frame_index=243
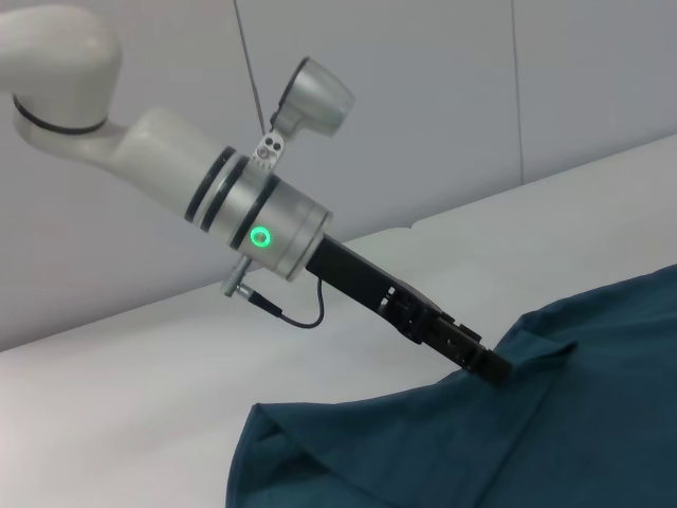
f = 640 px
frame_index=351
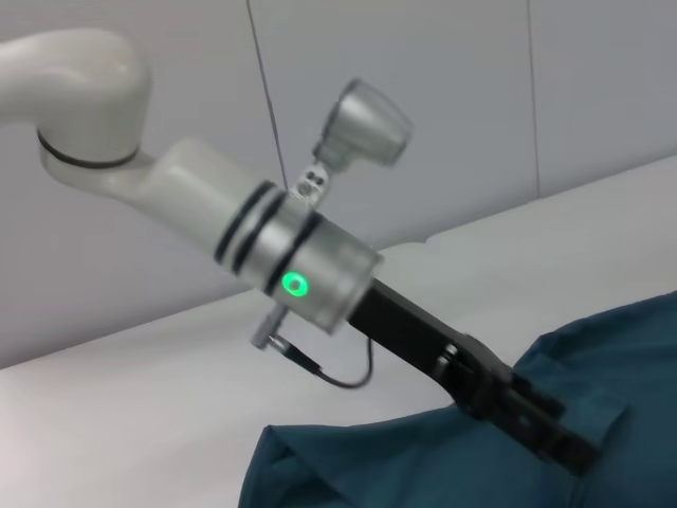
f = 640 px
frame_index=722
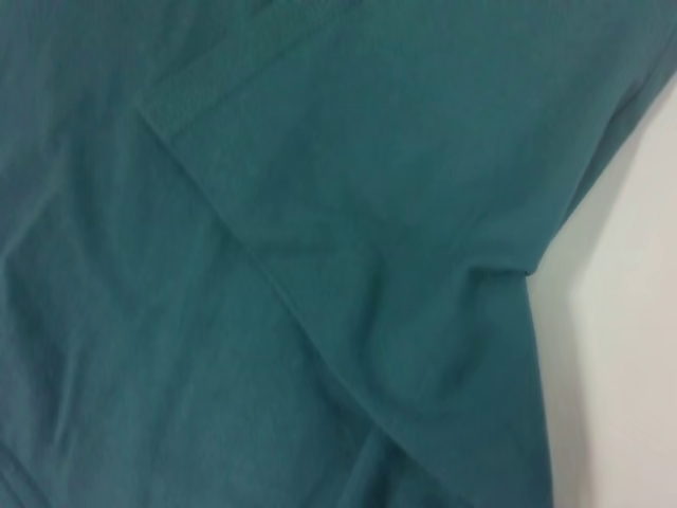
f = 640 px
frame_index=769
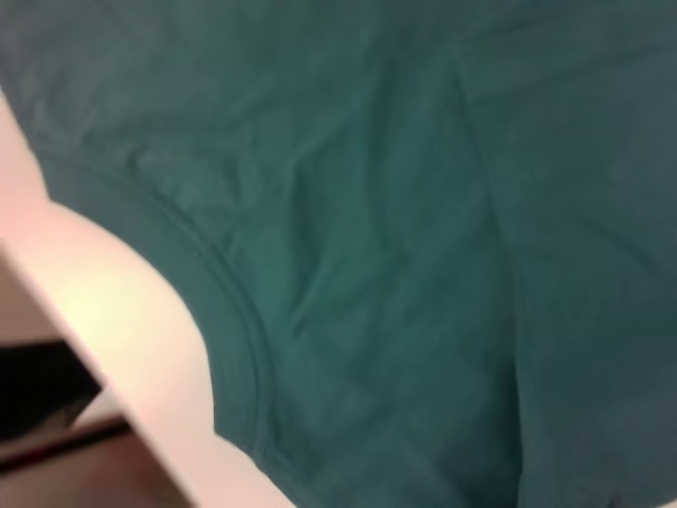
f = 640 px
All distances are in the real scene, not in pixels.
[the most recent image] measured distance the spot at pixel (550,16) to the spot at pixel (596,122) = 5 cm
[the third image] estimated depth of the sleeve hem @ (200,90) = 24 cm
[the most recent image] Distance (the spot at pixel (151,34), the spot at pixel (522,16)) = 17 cm
